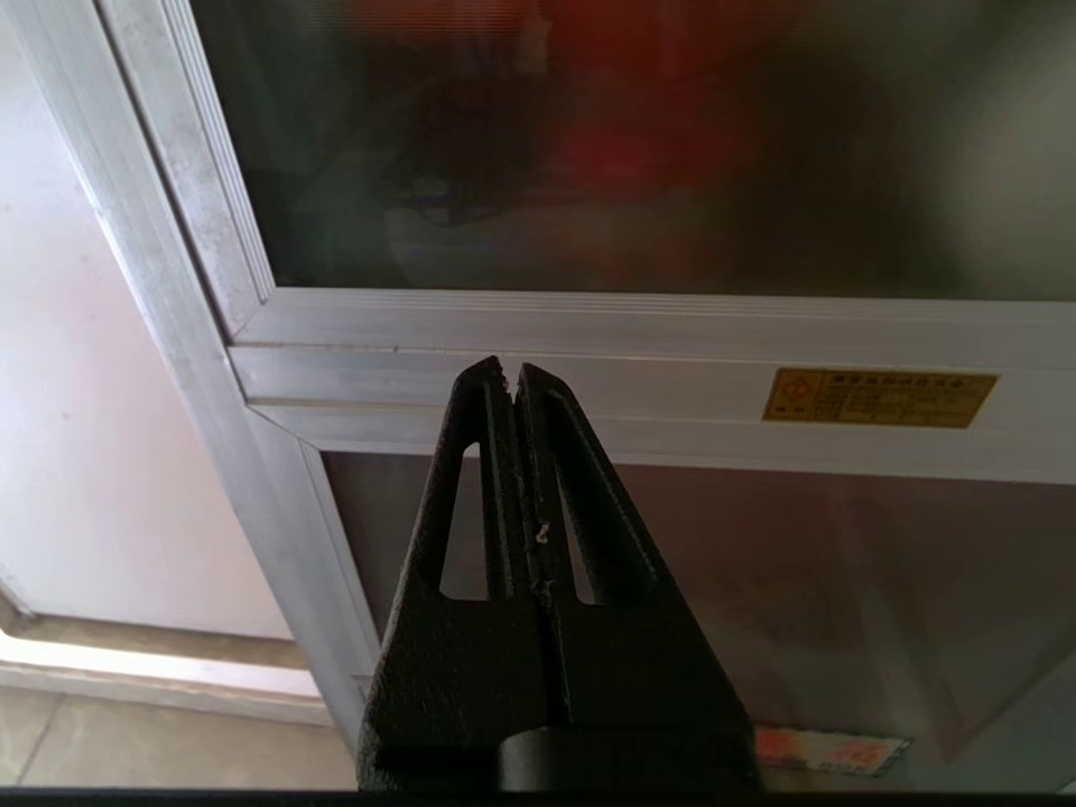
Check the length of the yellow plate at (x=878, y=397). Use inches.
About 3.5 inches, I think.
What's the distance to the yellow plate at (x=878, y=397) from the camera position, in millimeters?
Around 312 millimeters.
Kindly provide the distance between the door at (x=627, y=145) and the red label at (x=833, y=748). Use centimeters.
Around 54.7 centimeters, point to point.
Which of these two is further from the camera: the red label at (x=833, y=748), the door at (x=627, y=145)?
The red label.
